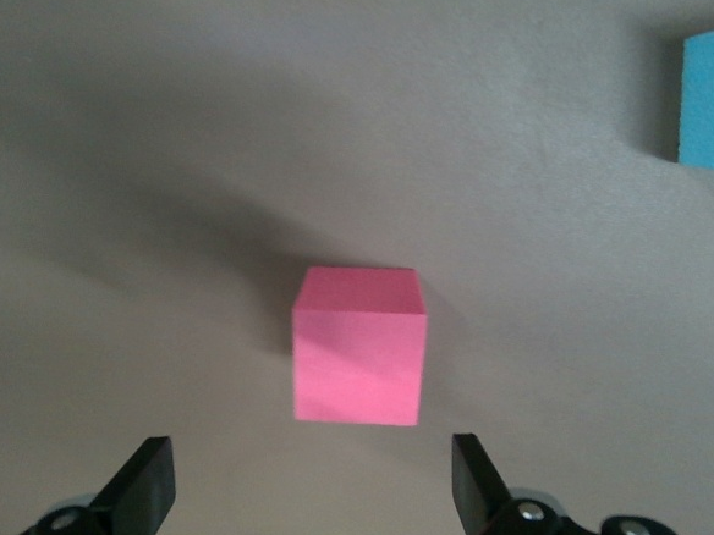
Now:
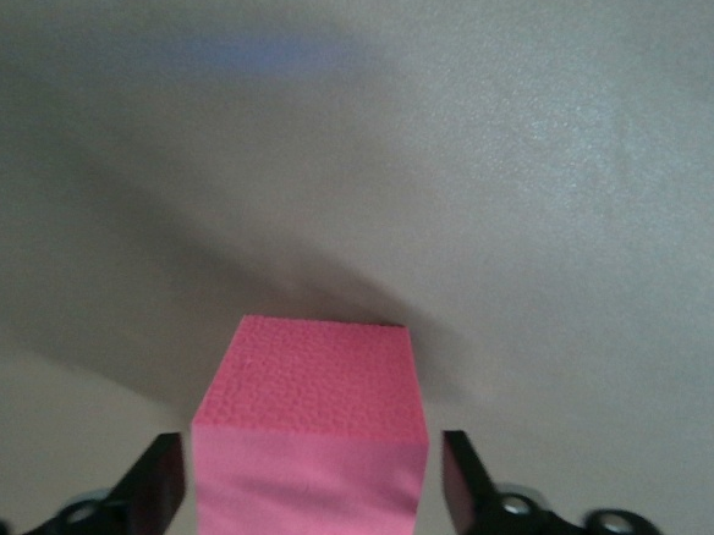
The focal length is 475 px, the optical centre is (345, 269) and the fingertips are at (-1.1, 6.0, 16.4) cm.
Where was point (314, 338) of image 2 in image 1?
[357, 275]
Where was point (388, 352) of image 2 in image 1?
[403, 280]
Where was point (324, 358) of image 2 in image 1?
[364, 283]
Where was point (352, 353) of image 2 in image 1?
[381, 281]
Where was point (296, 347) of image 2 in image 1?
[346, 279]
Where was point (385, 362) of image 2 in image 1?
[401, 287]
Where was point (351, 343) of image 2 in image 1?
[380, 277]
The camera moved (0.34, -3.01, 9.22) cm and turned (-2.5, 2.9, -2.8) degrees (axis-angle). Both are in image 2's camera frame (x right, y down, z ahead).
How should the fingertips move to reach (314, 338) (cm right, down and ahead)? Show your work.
In image 1: (357, 275)
Lens distortion: small
Without the rotation = (357, 275) rotated by (2.5, -2.9, 2.8) degrees = (333, 254)
Parallax in y = 254 - 338 = -84 px
Pixels from centre = 254 - 269 = -15 px
Depth = (focal length * move down - pixels from centre * move ahead) / parallax = (475 * (-3.01) - (-15) * 9.22) / (-84) = (-1429.75 - (-138.3)) / (-84) = -1291.45 / (-84) = 15.4 cm
Right of the camera = (x - centre x) * depth / focal length = (314 - 345) * 15.4 / 475 = -1.0 cm
Down from the camera = (y - centre y) * depth / focal length = (338 - 269) * 15.4 / 475 = 2.2 cm
Offset = (right, down, depth) - fingertips = (-1.0, 2.2, 15.4) - (-1.1, 6.0, 16.4) = (0.1, -3.8, -1.0) cm
If I closed now, would that point be between the fingertips? no
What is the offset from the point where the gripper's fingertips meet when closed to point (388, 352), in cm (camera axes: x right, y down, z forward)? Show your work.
In image 1: (403, 280)
Lens distortion: small
Without the rotation = (403, 280) rotated by (2.5, -2.9, 2.8) degrees = (379, 261)
Parallax in y = 261 - 352 = -91 px
Pixels from centre = 261 - 269 = -8 px
Depth = (focal length * move down - pixels from centre * move ahead) / parallax = (475 * (-3.01) - (-8) * 9.22) / (-91) = (-1429.75 - (-73.76)) / (-91) = -1355.99 / (-91) = 14.9 cm
Right of the camera = (x - centre x) * depth / focal length = (388 - 345) * 14.9 / 475 = 1.3 cm
Down from the camera = (y - centre y) * depth / focal length = (352 - 269) * 14.9 / 475 = 2.6 cm
Offset = (right, down, depth) - fingertips = (1.3, 2.6, 14.9) - (-1.1, 6.0, 16.4) = (2.4, -3.4, -1.5) cm
If I closed now, would that point be between the fingertips? no
